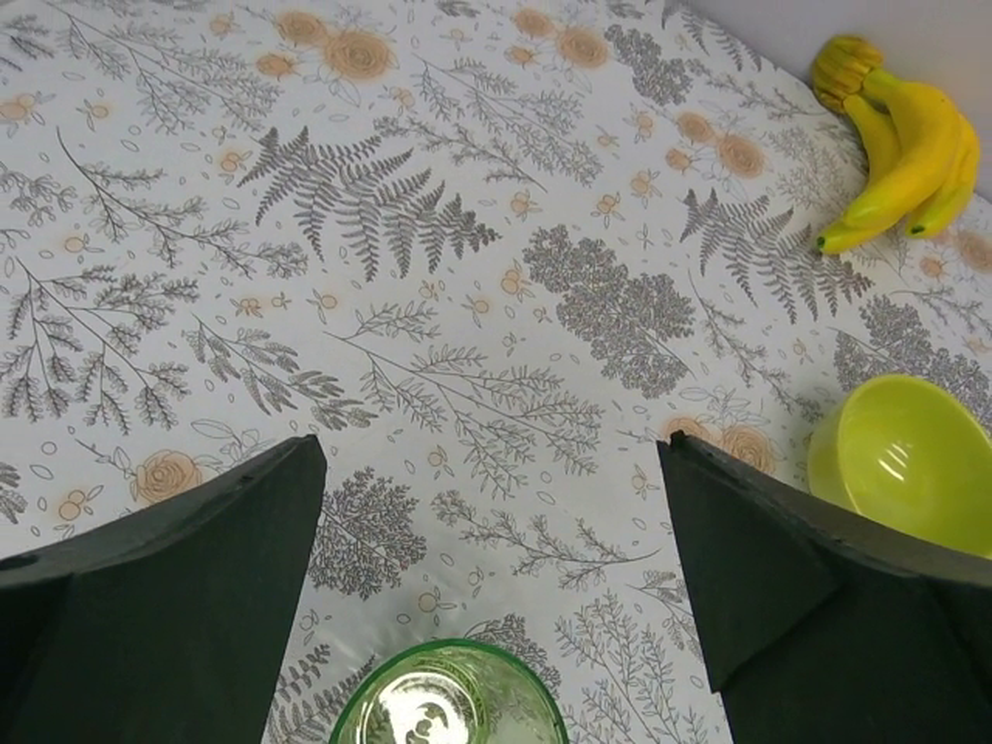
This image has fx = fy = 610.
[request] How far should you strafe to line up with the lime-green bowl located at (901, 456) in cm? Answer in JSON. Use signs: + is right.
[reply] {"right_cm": 24.3}
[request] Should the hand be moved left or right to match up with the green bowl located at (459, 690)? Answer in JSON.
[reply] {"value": "left"}
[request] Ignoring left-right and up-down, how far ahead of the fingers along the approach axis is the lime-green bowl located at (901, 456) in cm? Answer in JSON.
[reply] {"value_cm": 11.1}
